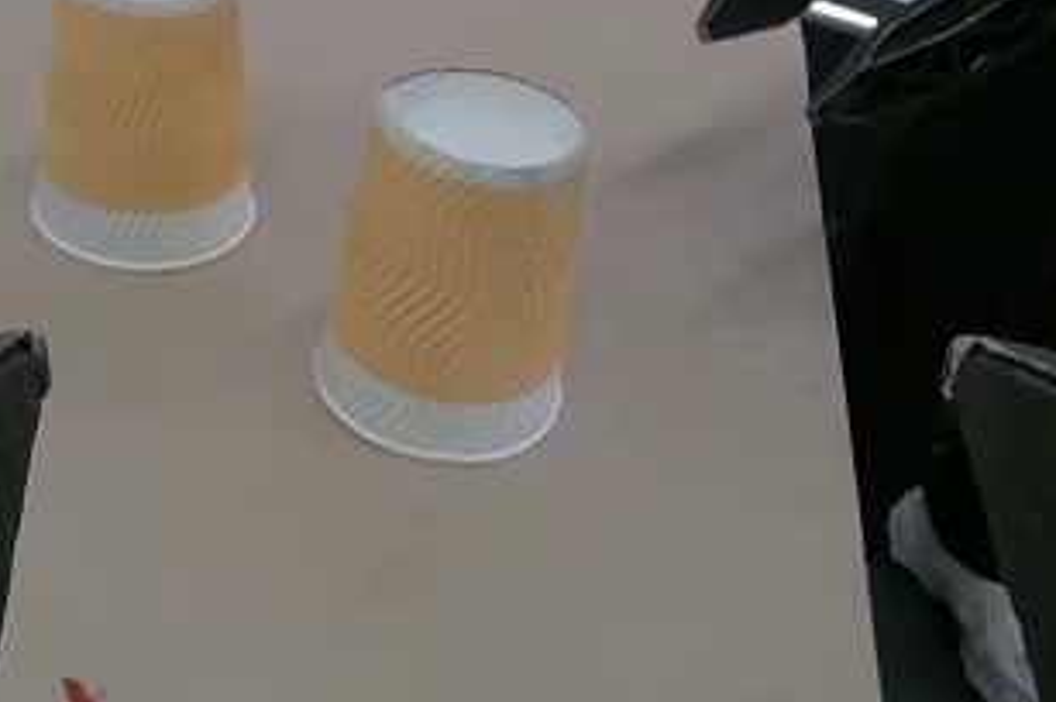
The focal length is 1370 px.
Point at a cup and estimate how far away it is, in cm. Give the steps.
Position in the image: (438, 363)
Edges: (430, 457), (471, 74)
Apparent size = √((471 - 430)² + (457 - 74)²) = 385 px
Real size ≈ 10.0 cm
Distance from the camera = focal length · real size / apparent size = 1370 · 10.0 / 385 = 35.6 cm
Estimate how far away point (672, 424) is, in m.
0.378
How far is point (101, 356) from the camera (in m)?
0.371
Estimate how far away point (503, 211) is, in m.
0.325
